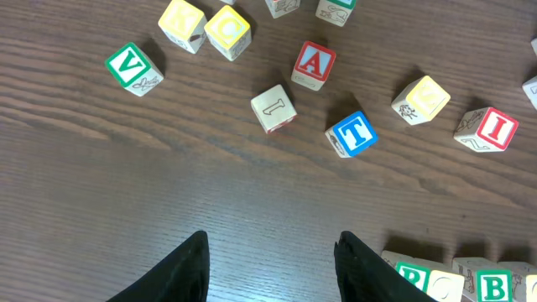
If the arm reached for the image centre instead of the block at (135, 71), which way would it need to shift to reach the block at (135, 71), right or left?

left

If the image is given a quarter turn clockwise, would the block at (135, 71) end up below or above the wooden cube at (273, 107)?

above

